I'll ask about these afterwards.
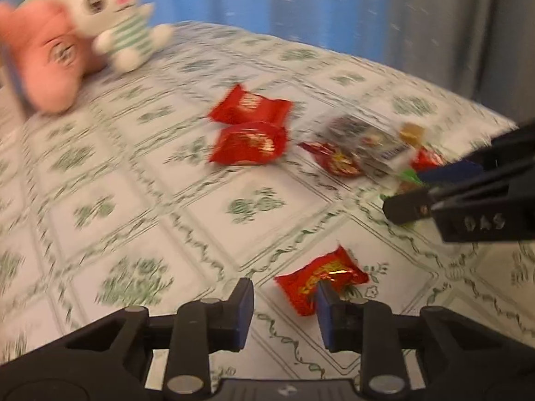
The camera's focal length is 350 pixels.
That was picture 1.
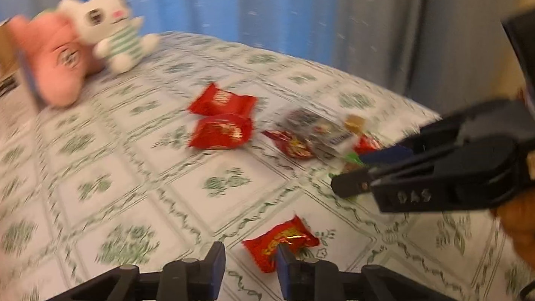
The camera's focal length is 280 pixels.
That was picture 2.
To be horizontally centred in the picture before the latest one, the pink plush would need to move right.
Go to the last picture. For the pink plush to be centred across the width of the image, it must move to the right.
